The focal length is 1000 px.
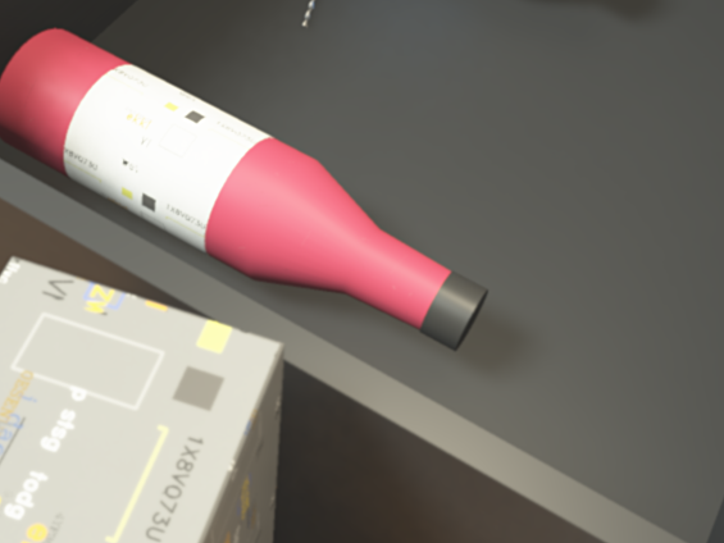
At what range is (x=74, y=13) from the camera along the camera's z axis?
50.5 centimetres

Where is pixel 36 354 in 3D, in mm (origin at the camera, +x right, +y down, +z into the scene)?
(-71, 18, 217)

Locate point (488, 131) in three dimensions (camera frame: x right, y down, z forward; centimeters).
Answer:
(6.7, -7.4, 52.3)

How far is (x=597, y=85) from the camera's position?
549 mm

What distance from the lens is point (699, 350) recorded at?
461mm

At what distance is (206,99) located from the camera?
516 millimetres

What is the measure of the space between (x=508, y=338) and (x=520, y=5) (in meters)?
0.22

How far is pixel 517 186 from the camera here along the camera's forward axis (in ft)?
1.65

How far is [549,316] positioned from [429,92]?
0.478ft

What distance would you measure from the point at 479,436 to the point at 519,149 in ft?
0.98

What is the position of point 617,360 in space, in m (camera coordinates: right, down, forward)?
(0.116, 0.041, 0.454)

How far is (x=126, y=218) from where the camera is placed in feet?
1.55

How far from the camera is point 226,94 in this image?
52.0 cm

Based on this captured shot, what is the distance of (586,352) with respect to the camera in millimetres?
455

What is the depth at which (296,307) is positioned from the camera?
0.45 m
